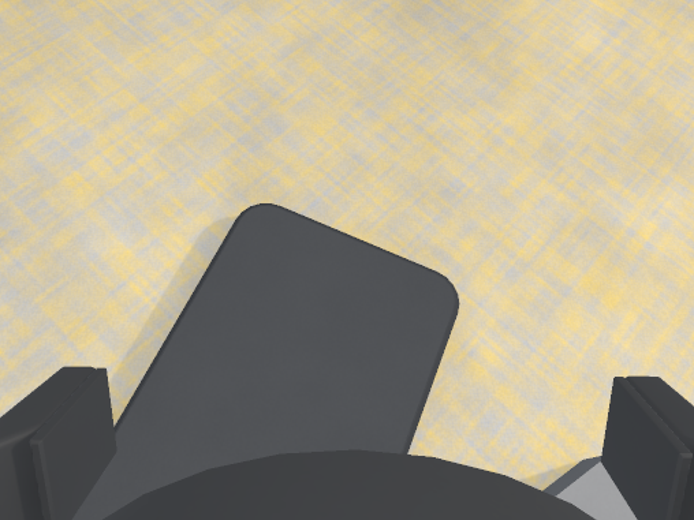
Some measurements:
Distance of the phone @ (283, 358) from camera < 300 mm? (Y/N) Answer: Y
Work out whether the point at (6, 194) or the point at (590, 154) is the more distant one. Answer in a sentence. Answer: Of the point at (6, 194) and the point at (590, 154), the one sitting further away is the point at (590, 154).
does the point at (111, 179) exceed 100 mm in distance from the camera
(Y/N) Answer: Y
how far apart the phone @ (283, 358) and the point at (111, 179)
(Unit: millimeters) Answer in a sentence. Answer: From the phone @ (283, 358) to the point at (111, 179) it is 85 mm.
